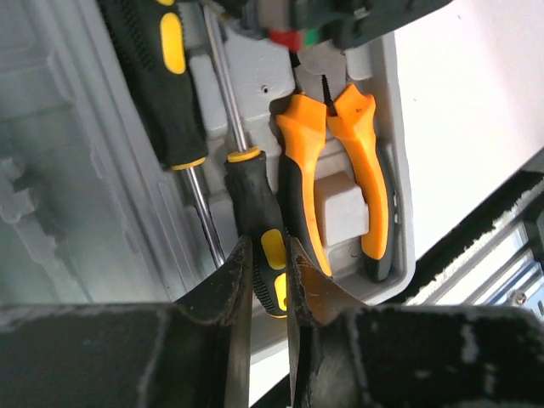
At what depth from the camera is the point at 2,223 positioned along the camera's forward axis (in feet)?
0.407

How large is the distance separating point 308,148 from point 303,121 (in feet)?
0.039

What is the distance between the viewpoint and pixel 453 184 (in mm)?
213

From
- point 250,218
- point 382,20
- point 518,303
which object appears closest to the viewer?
point 382,20

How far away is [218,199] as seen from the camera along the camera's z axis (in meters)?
0.136

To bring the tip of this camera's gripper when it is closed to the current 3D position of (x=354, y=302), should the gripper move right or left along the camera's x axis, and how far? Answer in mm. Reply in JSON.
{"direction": "right", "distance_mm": 21}

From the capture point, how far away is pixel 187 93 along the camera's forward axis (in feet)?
0.381

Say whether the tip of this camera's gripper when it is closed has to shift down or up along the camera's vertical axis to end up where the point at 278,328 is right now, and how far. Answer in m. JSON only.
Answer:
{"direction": "down", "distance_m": 0.043}

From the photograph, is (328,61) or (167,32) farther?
(328,61)

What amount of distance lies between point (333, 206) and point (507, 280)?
19.5 centimetres

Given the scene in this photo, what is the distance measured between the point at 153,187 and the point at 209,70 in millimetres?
48

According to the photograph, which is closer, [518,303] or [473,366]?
[473,366]

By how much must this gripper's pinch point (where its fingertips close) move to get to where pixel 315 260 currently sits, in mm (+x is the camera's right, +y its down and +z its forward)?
(22, 8, 6)

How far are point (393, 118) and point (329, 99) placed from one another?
0.034 metres

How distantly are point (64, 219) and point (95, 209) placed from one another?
12 millimetres

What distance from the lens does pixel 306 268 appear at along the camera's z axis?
10.5 cm

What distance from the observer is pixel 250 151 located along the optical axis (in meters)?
0.132

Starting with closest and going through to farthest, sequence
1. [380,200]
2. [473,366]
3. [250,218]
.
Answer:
[473,366], [250,218], [380,200]

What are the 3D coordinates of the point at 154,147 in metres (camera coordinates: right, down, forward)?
(-0.045, -0.021, 0.122)

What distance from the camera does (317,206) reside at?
157 millimetres

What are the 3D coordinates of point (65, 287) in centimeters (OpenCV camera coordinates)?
(-8.7, 3.4, 13.5)

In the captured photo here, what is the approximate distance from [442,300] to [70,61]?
0.257 m

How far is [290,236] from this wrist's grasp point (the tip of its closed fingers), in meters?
0.010

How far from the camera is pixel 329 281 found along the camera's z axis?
94mm

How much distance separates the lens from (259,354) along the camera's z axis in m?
0.157

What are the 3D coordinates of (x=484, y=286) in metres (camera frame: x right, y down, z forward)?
(0.160, 0.063, 0.250)

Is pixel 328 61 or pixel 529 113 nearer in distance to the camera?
pixel 328 61
